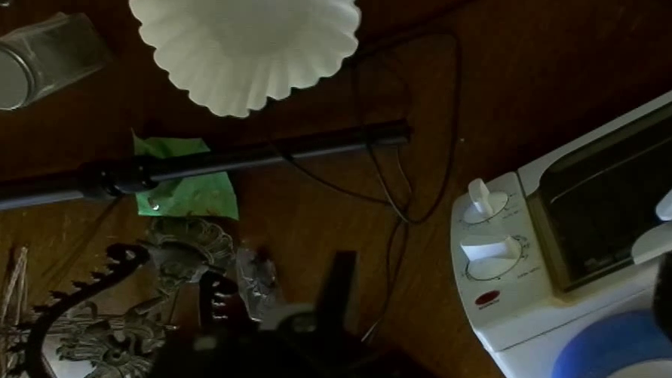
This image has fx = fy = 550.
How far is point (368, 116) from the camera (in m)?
0.477
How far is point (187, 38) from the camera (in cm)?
41.6
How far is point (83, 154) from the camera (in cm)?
50.4
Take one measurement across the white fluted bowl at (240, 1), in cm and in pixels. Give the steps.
True size ≈ 15.0 cm
Opposite edges: (140, 28), (356, 28)
Size in pixels = 356 − 140 = 216 px
